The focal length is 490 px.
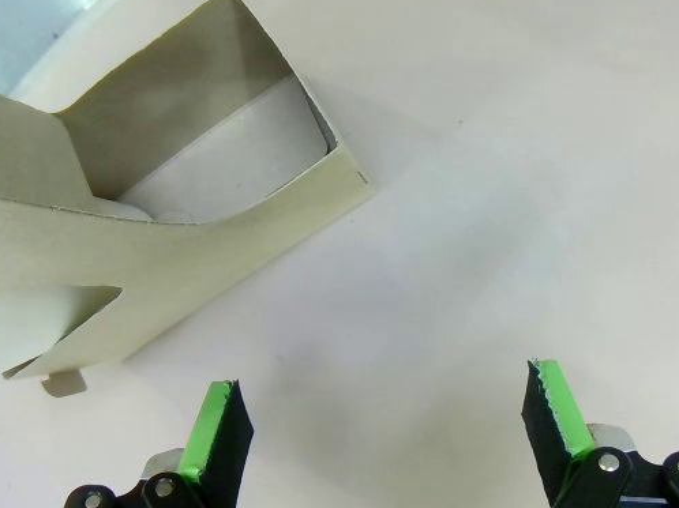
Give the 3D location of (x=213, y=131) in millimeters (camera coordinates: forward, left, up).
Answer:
(270, 72, 69)

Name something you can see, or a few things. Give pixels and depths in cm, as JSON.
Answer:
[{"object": "carrier", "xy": [157, 207], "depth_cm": 27.5}]

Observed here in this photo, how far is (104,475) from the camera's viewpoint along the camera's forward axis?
272 millimetres

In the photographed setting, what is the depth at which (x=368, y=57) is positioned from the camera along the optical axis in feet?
0.832

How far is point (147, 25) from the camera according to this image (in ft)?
0.947

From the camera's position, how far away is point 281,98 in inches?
10.32

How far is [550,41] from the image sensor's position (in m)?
0.232

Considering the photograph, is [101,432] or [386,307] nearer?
[386,307]

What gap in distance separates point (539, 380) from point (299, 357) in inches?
5.97

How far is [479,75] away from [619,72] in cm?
7.9

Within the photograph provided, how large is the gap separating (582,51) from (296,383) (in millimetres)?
234

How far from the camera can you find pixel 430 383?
23.4 centimetres

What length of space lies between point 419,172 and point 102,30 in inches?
9.66

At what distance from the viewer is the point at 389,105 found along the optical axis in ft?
0.817

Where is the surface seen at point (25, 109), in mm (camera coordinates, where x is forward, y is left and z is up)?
(162, 125, 56)

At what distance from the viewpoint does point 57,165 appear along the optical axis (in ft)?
0.544

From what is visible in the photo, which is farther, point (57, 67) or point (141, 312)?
point (57, 67)

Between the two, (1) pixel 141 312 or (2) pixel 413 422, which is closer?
(1) pixel 141 312
